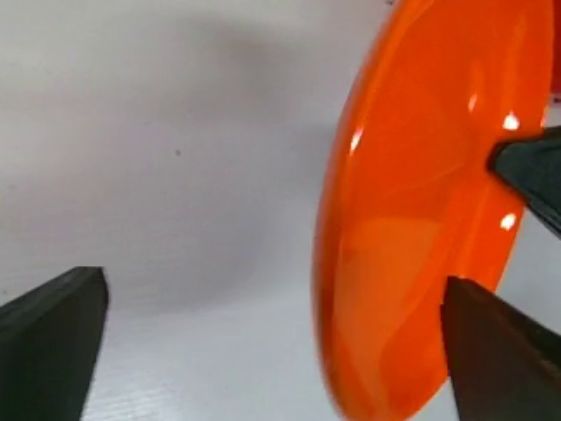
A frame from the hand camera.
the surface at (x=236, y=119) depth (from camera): 38 cm
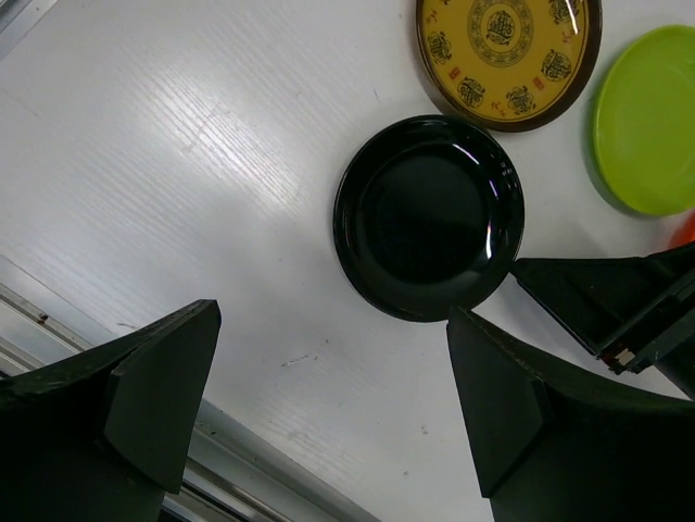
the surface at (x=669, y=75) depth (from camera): 35 cm
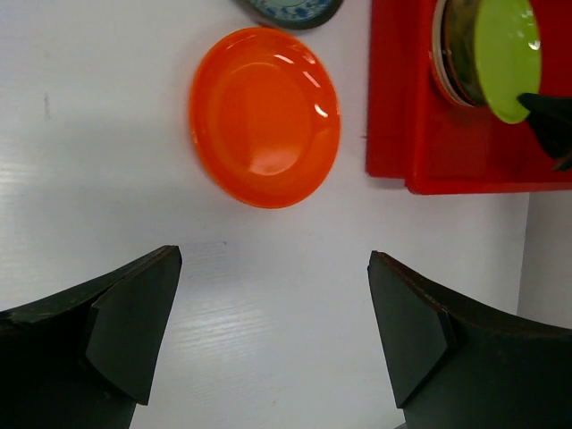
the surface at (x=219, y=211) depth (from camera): 30 cm
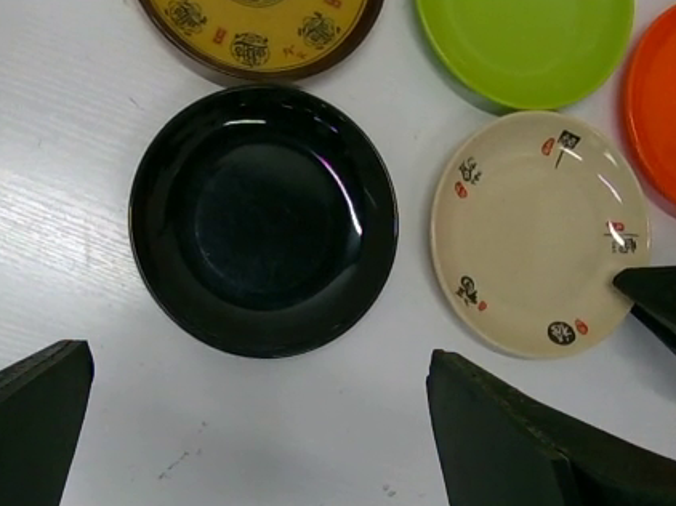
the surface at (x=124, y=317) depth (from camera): 33 cm
